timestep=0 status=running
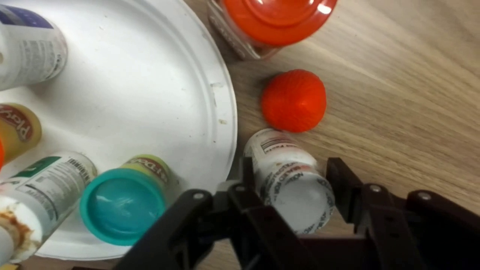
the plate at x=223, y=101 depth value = 0.191 m.
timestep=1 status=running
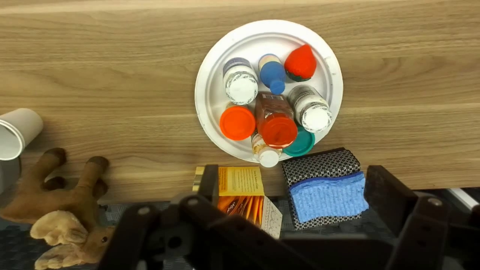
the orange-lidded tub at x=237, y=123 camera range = 0.388 m.
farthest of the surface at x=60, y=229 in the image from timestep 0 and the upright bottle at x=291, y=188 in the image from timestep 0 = The surface at x=60, y=229 in the image from timestep 0.
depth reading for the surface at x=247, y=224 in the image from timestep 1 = 0.093 m.
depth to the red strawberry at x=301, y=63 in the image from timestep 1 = 0.351 m.
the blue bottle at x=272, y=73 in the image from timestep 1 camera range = 0.348 m.
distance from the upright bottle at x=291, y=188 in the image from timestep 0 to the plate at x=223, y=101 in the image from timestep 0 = 0.079 m.
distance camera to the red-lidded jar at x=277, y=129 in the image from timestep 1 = 0.343 m.
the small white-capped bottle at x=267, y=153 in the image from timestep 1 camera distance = 0.371 m.
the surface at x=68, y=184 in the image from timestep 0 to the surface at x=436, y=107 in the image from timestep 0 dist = 0.286 m.
